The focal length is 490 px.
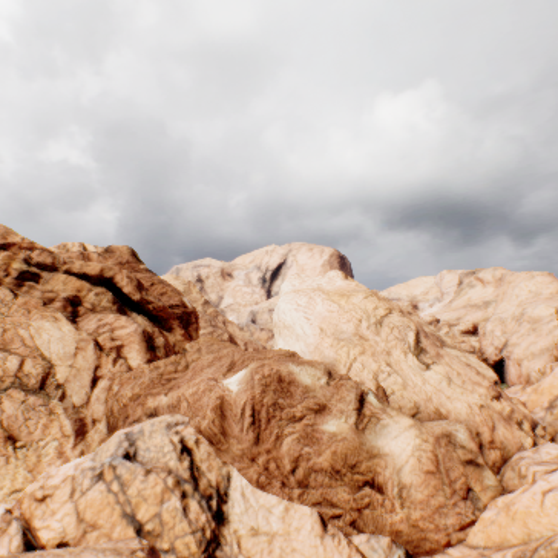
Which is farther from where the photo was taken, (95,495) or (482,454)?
(482,454)

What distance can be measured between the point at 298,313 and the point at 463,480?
17953mm

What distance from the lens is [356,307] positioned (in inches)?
1551

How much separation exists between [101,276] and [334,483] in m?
28.8

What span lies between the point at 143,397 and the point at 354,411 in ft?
46.7

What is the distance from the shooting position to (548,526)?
2520 centimetres

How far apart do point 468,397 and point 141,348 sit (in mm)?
26226

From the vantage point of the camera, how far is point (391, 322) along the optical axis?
38.3 metres

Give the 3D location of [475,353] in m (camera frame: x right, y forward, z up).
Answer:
(30.15, 74.50, -11.49)

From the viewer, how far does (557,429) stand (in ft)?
154

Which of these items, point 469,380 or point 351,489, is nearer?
point 351,489

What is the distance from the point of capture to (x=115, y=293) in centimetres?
4690

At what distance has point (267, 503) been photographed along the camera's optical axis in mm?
27863

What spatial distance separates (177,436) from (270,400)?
5.71 m

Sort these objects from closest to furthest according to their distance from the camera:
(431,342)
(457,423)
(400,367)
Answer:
(457,423) < (400,367) < (431,342)

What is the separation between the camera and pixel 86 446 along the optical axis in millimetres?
32871

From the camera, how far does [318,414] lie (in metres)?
29.9

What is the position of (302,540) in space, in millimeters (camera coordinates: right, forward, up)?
(1302, 26306, -13901)

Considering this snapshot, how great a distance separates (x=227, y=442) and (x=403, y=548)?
37.9ft

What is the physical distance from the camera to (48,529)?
82.6 feet

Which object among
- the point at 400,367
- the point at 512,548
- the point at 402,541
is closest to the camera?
the point at 512,548

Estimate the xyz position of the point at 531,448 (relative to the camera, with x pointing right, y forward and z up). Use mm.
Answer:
(17385, 33651, -11711)
